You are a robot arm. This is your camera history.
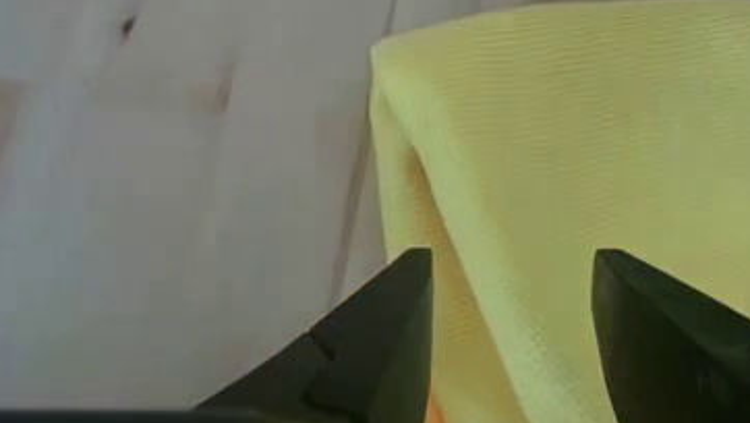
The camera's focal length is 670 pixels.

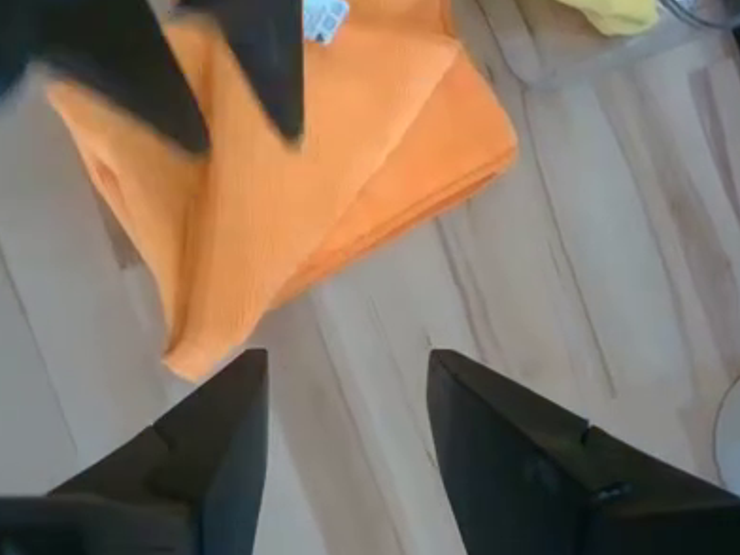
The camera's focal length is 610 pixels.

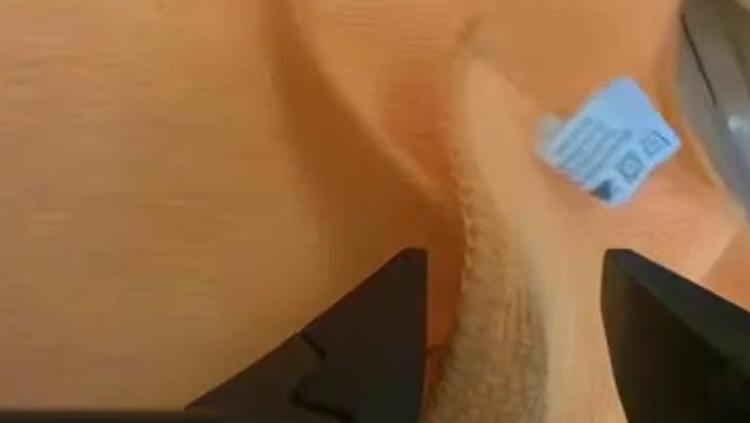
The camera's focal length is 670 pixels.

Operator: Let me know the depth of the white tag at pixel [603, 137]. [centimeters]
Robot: 12.8 centimeters
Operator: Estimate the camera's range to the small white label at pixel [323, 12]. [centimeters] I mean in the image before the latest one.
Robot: 27.4 centimeters
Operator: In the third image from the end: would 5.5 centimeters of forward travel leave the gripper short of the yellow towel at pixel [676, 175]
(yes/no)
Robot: yes
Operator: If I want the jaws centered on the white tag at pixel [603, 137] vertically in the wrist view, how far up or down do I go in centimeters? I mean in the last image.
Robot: 1.4 centimeters up
